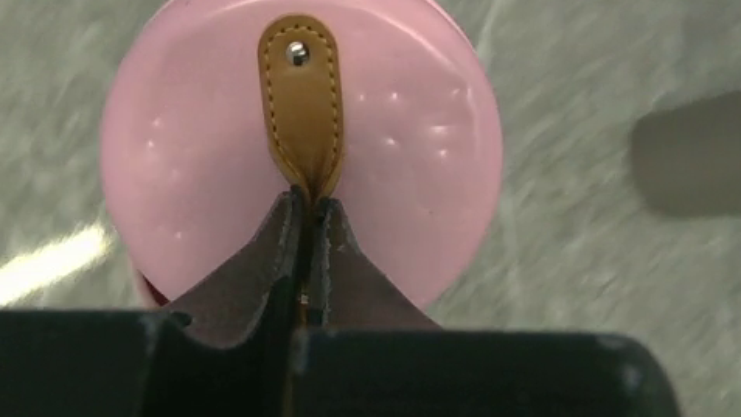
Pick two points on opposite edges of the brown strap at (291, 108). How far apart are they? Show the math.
Actual size ~ 1.8 cm
Endpoints: (264, 111), (340, 105)
Size in pixels = sqrt((340 - 264)**2 + (111 - 105)**2) = 76 px
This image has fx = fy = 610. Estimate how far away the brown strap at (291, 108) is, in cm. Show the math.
Distance from the camera = focal length * actual size / size in pixels = 610 * 1.8 / 76 = 14.4 cm
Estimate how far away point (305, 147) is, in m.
0.148
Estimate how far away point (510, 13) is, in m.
0.544
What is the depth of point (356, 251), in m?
0.106
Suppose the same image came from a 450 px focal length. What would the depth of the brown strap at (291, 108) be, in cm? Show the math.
Distance from the camera = focal length * actual size / size in pixels = 450 * 1.8 / 76 = 10.7 cm
